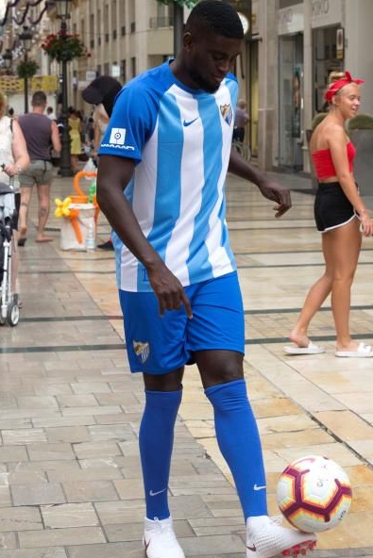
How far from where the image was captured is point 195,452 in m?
5.68

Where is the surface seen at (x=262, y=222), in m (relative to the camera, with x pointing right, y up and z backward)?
(1.04, 0.77, -17.45)

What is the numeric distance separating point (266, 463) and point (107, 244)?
30.0ft

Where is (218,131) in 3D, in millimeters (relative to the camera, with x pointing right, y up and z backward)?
(105, 484, -4183)

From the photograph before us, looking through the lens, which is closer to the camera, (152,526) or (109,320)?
(152,526)

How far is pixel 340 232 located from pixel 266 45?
24.9 metres

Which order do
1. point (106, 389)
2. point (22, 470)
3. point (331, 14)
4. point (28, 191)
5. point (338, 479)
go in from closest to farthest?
point (338, 479), point (22, 470), point (106, 389), point (28, 191), point (331, 14)

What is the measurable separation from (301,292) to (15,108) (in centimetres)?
5937

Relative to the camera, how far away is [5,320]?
9166mm

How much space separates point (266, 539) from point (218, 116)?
1.36 m

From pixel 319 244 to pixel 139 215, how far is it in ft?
34.3

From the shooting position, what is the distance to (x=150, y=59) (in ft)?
182

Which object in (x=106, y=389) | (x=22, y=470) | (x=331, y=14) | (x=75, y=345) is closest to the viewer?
(x=22, y=470)

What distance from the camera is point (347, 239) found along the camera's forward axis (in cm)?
780

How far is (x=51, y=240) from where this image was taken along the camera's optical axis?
50.4 ft

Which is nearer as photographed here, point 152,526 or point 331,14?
point 152,526

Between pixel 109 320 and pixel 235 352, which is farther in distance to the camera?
pixel 109 320

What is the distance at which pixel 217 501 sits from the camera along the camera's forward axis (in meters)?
4.96

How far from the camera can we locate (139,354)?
4.18m

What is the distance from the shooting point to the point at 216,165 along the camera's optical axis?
4196mm

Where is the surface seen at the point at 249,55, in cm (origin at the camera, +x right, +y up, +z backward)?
(180, 638, -3632)

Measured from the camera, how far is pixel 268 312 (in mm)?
9737

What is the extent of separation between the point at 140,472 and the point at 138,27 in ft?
172
